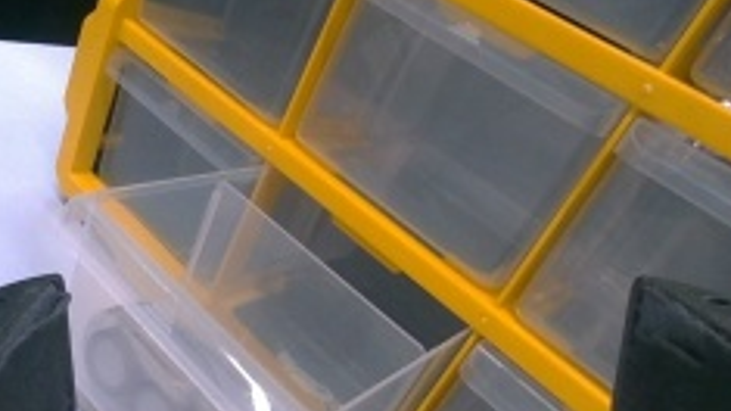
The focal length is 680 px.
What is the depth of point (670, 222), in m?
0.213
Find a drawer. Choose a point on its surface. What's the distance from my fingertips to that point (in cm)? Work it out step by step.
Where the fingertips would meet: at (338, 303), depth: about 11.2 cm
Drawer: at (458, 126), depth: about 25.3 cm
Forward = object depth - fingertip depth = 25.3 - 11.2 = 14.1 cm
Right of the fingertips: about 5.6 cm
Down from the fingertips: about -5.8 cm
Distance = sqrt(forward^2 + right^2 + down^2) = sqrt(14.1^2 + 5.6^2 + (-5.8)^2) = 16.2 cm
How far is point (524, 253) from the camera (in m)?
0.245
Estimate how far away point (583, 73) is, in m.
0.217
